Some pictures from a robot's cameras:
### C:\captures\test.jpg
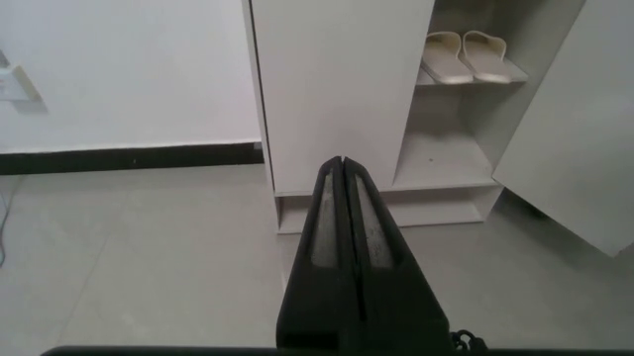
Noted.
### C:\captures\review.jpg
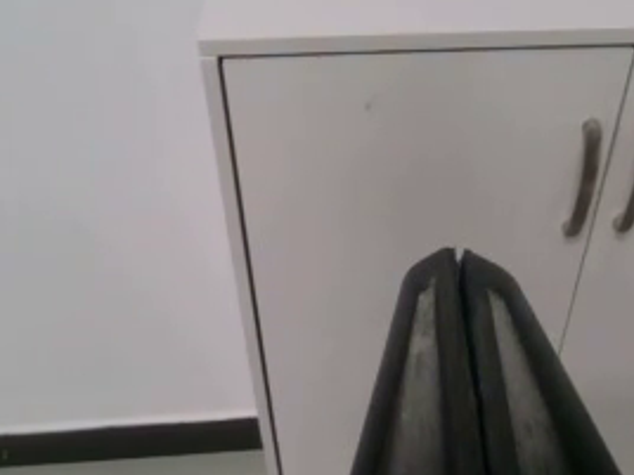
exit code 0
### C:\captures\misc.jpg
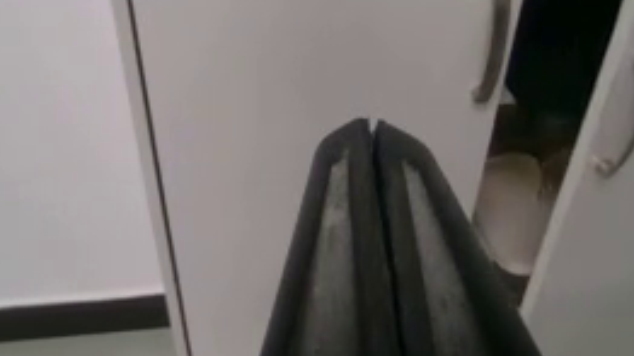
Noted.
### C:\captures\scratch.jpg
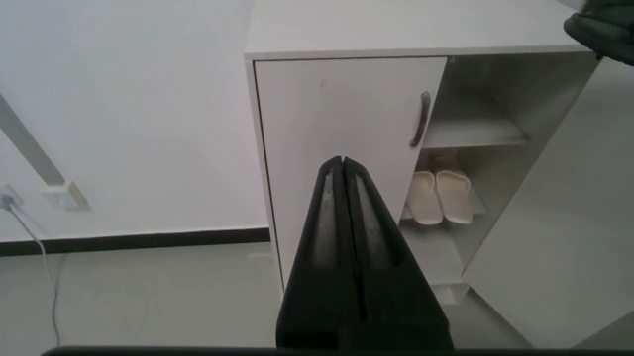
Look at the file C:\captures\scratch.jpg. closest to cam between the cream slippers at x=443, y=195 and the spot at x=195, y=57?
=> the spot at x=195, y=57
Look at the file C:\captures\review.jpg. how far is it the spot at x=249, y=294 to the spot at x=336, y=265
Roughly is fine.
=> 7 centimeters
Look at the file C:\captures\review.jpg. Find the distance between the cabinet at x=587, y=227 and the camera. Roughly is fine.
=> 62 centimeters
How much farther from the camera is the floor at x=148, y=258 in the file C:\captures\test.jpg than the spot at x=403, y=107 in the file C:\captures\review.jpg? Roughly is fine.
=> 31 centimeters
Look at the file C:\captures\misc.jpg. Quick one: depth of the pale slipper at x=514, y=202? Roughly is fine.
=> 96 centimeters
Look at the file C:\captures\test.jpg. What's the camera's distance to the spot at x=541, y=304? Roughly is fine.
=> 76 centimeters
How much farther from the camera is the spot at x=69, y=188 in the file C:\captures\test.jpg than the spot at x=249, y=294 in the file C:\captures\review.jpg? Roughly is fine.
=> 39 centimeters
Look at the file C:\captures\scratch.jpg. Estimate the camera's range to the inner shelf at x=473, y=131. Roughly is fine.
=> 72 centimeters
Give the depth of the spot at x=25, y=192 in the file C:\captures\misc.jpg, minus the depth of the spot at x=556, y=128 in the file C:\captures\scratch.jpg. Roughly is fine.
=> 45 centimeters
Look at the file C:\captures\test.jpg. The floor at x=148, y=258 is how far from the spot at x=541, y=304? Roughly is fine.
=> 98 centimeters
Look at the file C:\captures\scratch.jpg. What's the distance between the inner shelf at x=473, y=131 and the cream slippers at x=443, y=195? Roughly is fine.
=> 22 centimeters
